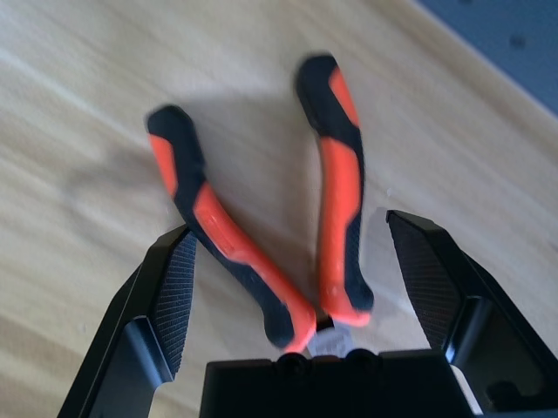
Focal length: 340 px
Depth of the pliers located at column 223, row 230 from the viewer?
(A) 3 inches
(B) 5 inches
(B)
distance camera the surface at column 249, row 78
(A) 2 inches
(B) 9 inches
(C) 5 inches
(C)
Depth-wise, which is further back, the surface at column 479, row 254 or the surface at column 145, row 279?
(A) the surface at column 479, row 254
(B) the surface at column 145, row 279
(A)
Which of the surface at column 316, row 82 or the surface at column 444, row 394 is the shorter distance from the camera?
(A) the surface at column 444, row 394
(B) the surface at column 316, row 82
(A)
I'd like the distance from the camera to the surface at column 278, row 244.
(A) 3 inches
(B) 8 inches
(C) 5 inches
(C)
